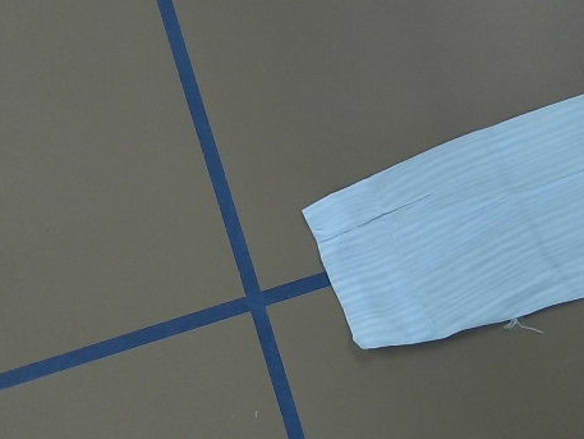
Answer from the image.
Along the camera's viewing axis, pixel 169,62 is 40.3 centimetres out.
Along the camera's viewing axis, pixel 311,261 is 38.3 centimetres out.
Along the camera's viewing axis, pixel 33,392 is 37.4 centimetres out.
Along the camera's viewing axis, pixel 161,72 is 40.2 centimetres out.
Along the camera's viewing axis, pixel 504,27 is 40.2 centimetres out.
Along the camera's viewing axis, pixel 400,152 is 39.1 centimetres out.
